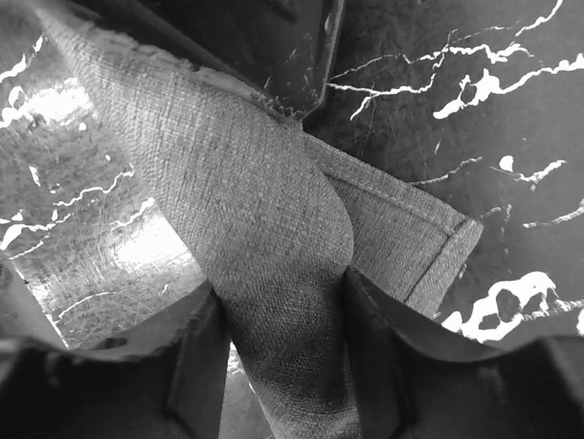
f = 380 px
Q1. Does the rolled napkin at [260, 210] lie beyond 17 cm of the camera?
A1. No

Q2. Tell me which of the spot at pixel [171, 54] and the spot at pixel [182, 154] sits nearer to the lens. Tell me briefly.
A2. Should be the spot at pixel [171, 54].

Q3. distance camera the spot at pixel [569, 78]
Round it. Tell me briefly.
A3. Close to 14 cm.

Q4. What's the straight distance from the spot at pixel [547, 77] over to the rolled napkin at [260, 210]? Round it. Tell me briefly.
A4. Somewhere around 12 cm.

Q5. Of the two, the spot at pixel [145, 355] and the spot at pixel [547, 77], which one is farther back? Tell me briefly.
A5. It would be the spot at pixel [547, 77].

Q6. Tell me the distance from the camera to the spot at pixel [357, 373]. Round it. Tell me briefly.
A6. Its depth is about 12 cm.

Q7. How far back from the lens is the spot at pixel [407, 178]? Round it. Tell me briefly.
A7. Around 15 cm.

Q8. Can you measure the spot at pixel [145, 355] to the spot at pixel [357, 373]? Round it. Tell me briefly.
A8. Around 8 cm, point to point.

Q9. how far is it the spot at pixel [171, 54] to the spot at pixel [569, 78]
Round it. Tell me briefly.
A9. 14 cm

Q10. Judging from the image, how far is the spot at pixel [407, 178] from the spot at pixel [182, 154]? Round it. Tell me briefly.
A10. They're about 9 cm apart.

